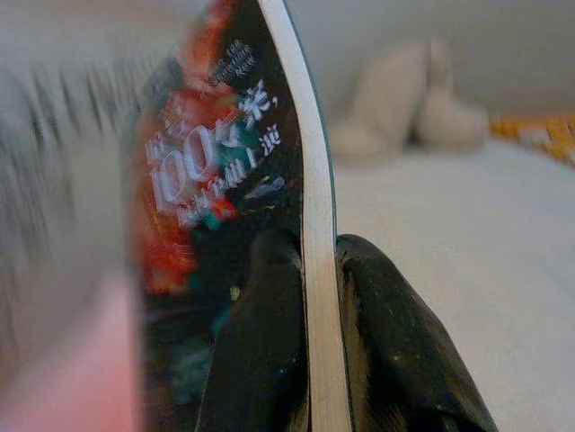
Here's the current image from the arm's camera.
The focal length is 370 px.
Estimate the distance from the camera to pixel (x=276, y=102). In inches, please.
4.7 in

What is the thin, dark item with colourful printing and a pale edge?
It looks like a book or booklet with a dark, glossy printed cover.

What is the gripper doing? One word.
Grasping

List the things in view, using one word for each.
Book, gripper, plush, cloth

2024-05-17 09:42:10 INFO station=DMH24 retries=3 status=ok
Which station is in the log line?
Station DMH24

